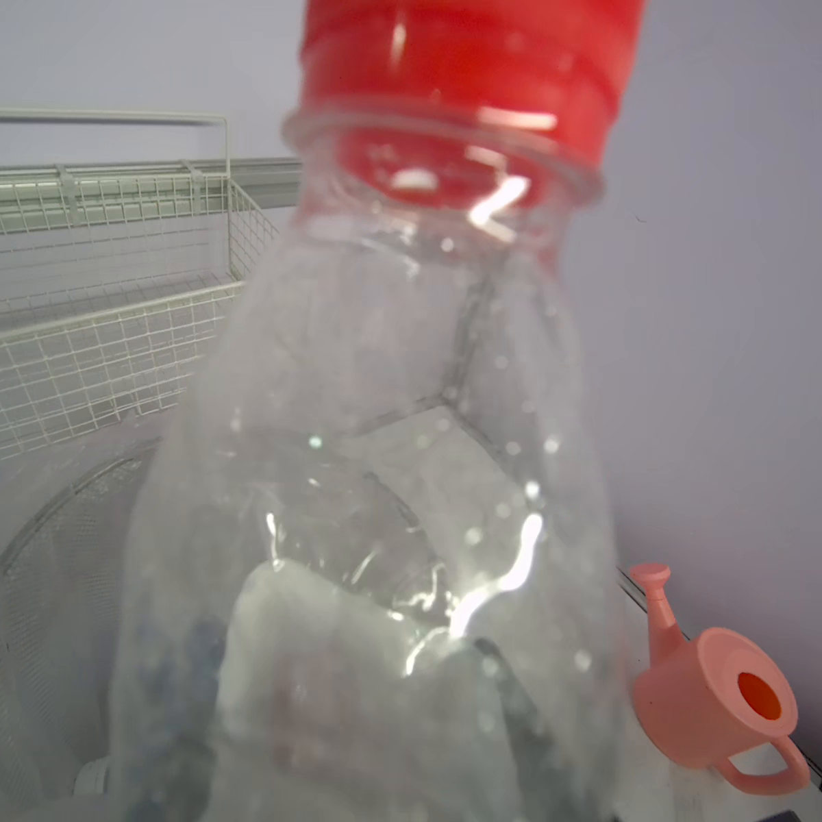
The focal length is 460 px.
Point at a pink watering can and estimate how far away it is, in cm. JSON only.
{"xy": [714, 697], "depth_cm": 44.6}
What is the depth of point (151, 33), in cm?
32.2
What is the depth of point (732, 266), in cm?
50.7
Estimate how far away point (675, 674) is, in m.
0.492
